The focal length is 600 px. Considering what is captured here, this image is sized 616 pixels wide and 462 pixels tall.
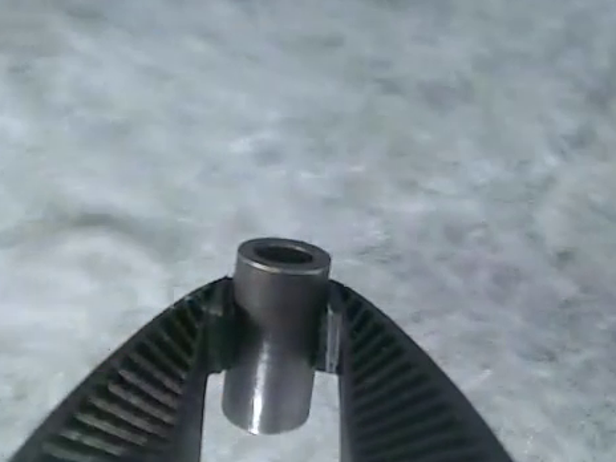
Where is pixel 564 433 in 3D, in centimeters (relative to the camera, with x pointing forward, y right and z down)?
(18.2, 7.7, 6.1)

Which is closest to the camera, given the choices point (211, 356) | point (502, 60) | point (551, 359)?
point (211, 356)

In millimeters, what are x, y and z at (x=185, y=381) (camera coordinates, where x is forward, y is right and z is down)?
(96, -19, 24)

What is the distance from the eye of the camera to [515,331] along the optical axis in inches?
6.62

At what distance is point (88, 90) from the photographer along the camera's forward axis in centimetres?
14.6

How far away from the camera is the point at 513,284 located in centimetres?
16.2

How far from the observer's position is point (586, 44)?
13.6 cm

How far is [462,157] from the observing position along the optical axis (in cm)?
14.9

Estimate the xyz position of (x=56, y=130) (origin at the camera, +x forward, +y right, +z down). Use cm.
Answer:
(15.1, -6.3, -2.5)

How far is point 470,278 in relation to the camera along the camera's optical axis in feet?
0.532

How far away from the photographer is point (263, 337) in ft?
0.366

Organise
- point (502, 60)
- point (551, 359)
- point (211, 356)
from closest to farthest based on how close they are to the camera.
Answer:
point (211, 356), point (502, 60), point (551, 359)

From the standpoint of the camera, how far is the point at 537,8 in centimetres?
13.3

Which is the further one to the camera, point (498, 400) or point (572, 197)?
point (498, 400)

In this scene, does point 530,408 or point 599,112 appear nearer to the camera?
point 599,112

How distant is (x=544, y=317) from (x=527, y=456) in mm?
49

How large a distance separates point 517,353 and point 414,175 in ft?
0.203

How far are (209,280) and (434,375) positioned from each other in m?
0.084

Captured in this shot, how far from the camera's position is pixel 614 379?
17.4cm

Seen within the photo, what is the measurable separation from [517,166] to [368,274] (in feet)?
0.157

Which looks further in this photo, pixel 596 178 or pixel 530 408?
pixel 530 408

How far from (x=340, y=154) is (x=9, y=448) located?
0.143 m

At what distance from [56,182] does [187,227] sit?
1.40 inches
